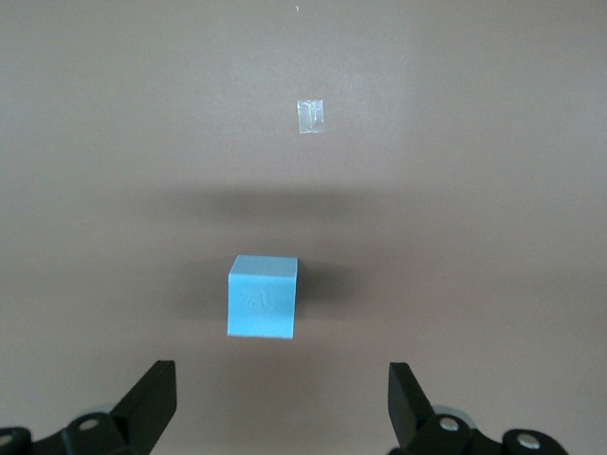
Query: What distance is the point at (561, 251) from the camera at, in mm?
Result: 383 mm
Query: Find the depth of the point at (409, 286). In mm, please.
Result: 390 mm
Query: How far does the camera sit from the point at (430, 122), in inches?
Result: 13.5 in
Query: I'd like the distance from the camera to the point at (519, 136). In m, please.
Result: 0.350 m
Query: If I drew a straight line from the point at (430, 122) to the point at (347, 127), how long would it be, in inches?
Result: 3.1 in
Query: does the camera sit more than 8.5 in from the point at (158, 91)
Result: Yes
